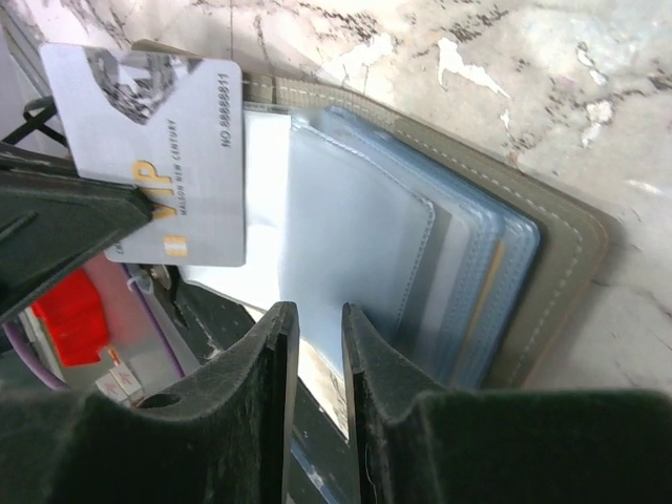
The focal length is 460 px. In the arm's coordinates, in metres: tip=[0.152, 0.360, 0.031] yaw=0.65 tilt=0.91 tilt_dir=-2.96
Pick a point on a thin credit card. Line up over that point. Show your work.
Thin credit card: at (148, 104)
Where the gripper would land: (333, 305)
Gap right in the image: about -0.044 m
Gap up in the image: about 0.063 m
Image right, in the arm's axes = (cos(yaw), sin(yaw)) = (cos(0.65), sin(0.65)) = (0.796, 0.605)
Image up, in the arm's axes = (-sin(yaw), cos(yaw)) = (-0.605, 0.796)
Move = gap right * image right + gap up * image up = -0.044 * (0.796, 0.605) + 0.063 * (-0.605, 0.796) = (-0.073, 0.024) m
Goal = tip + move = (0.152, 0.360) + (-0.073, 0.024) = (0.079, 0.384) m
Distance to move = sqrt((-0.073)^2 + 0.024^2) = 0.077 m
Lined up already (within 0.02 m)? 0.077 >= 0.02, so no
